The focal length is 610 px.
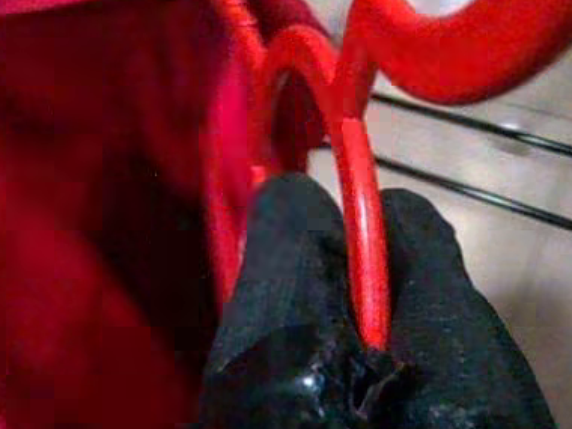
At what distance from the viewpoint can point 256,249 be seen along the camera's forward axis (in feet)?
0.239

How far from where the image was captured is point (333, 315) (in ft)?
0.208

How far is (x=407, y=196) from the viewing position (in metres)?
0.087

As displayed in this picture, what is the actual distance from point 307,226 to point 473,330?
0.072ft

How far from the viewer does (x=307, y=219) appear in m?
0.075

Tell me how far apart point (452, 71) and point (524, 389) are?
0.106 feet

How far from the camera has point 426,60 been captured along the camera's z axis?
0.060 meters

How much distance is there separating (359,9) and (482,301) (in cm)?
3.7

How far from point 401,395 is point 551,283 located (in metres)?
0.844

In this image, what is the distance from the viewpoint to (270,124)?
130 mm

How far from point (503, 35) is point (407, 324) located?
0.102 feet

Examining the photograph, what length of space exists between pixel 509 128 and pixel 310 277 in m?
0.961

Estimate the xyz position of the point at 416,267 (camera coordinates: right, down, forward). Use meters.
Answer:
(0.015, 0.006, 0.071)

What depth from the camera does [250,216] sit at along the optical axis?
83mm

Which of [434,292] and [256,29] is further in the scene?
[256,29]

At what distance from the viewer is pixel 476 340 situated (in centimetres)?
6.3

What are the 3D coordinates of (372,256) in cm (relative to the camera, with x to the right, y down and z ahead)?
(1.0, 0.5, 7.0)

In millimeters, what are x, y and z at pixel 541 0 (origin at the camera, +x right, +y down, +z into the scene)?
(21, -18, 49)

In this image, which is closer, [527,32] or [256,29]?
[527,32]

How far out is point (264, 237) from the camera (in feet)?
0.242
